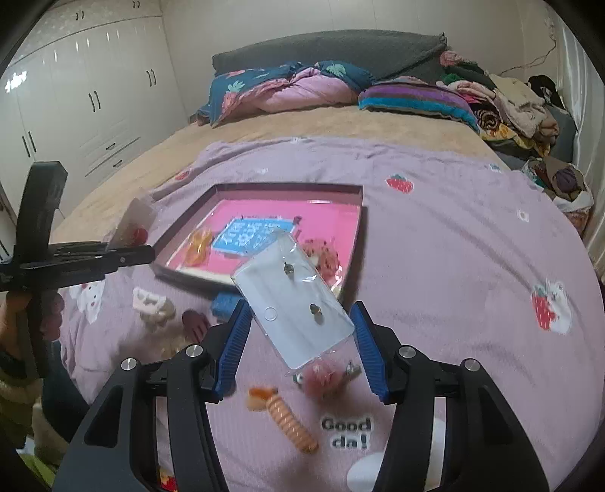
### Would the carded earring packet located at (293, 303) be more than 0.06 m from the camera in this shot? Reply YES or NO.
YES

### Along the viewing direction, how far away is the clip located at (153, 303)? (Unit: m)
0.260 m

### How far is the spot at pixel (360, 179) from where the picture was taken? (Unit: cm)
44.1 cm

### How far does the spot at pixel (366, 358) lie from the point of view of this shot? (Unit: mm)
84 mm

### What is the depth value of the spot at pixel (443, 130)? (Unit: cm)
70.6 cm

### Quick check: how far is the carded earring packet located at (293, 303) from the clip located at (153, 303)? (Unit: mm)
244 mm

